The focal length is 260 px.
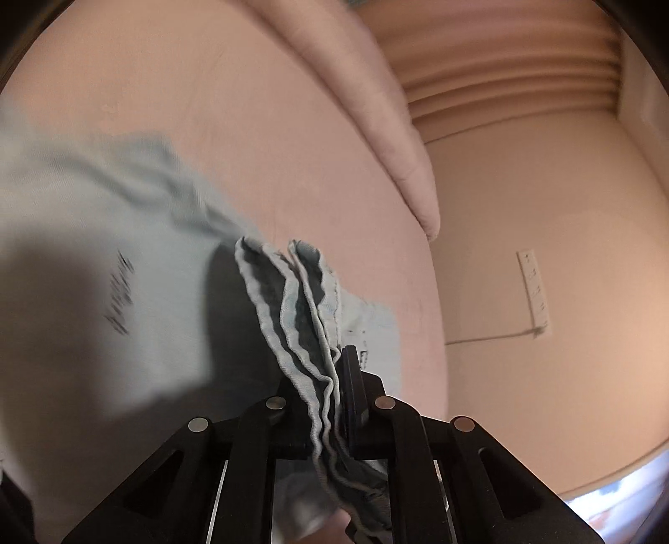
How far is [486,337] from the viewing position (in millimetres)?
986

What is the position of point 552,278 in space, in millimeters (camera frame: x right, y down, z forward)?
(995, -23, 852)

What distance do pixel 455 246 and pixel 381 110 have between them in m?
0.908

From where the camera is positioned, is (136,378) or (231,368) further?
(231,368)

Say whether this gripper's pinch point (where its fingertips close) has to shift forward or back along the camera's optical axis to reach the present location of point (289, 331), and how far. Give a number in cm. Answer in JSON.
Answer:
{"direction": "back", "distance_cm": 2.6}

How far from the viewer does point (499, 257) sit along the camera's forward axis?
1.027 metres

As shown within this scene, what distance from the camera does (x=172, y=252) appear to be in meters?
0.119

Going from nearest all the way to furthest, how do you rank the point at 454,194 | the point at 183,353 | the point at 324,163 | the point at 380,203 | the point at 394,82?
the point at 183,353, the point at 324,163, the point at 380,203, the point at 394,82, the point at 454,194

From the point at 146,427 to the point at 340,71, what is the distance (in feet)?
1.639

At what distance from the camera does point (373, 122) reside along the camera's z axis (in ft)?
1.424

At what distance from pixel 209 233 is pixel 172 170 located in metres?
0.044

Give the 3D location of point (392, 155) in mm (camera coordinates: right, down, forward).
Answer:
(137, -284, 517)

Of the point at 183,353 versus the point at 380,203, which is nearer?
the point at 183,353

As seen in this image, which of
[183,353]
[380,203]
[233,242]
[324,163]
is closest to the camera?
[183,353]

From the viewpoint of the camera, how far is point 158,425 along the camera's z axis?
9.2cm

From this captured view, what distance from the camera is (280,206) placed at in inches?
8.45

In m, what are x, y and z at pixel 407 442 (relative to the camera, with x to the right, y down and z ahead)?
(0.021, 0.044, 0.060)

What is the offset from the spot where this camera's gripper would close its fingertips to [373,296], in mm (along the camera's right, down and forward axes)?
(56, -17, 214)

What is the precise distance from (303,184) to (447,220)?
1.165 m

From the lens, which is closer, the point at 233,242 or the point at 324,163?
the point at 233,242

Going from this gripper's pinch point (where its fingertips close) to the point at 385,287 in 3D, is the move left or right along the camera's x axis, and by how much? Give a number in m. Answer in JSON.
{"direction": "right", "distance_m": 0.083}

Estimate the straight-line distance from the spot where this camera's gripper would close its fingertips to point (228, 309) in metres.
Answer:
0.062

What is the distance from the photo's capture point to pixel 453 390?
3.319ft

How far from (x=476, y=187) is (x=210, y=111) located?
4.522ft

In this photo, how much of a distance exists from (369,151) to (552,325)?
1.044 m

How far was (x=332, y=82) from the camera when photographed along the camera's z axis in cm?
34.3

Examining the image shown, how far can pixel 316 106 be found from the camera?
330mm
